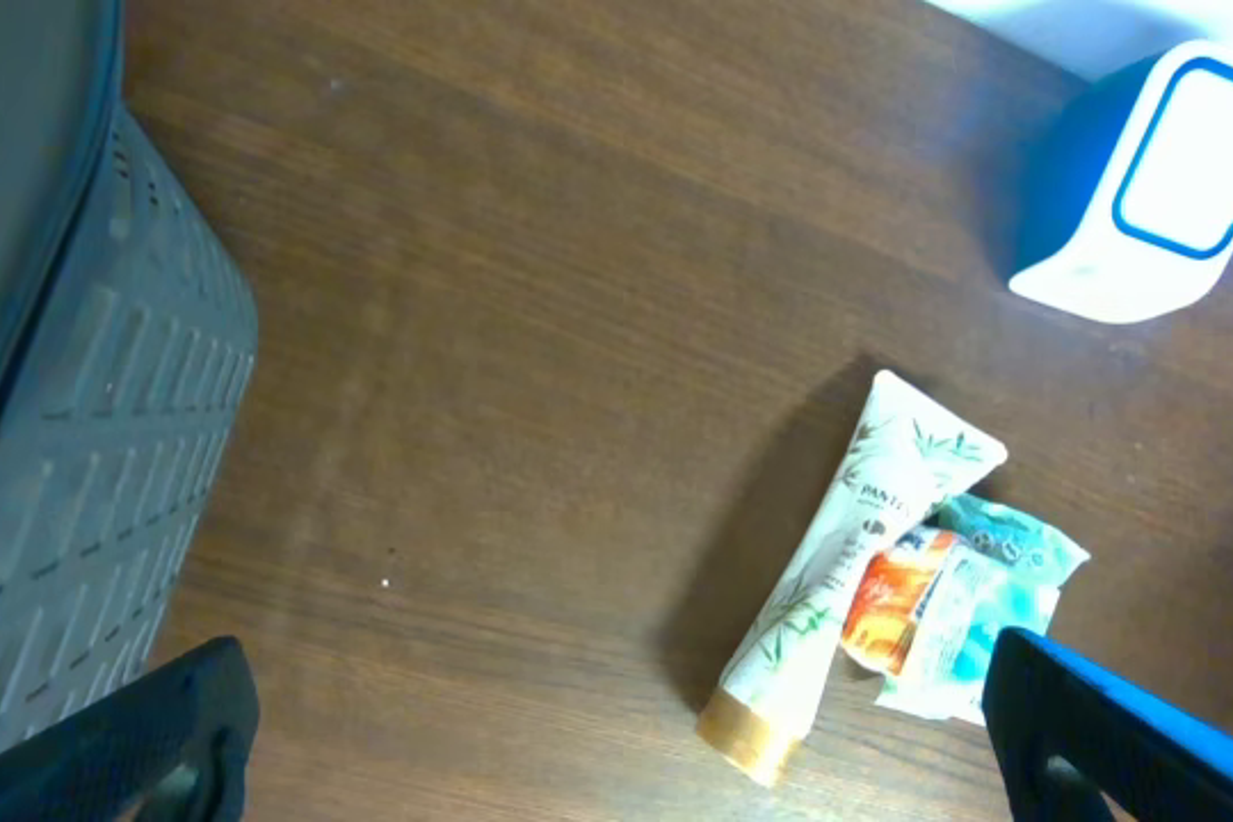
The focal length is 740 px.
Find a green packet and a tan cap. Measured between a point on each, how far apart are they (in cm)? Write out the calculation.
Green packet: at (992, 594), depth ~ 36.7 cm
Tan cap: at (756, 745), depth ~ 35.1 cm
Offset across the image ~ 13.8 cm
Depth offset = 36.7 - 35.1 = 1.6 cm
Straight-line distance = sqrt(offset across the image**2 + depth offset**2) = sqrt(13.8**2 + 1.6**2) = 13.9 cm
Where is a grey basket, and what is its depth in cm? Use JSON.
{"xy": [62, 521], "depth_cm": 16.3}
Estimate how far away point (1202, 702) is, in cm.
45.7
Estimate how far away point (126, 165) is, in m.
0.153
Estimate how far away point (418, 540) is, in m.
0.364
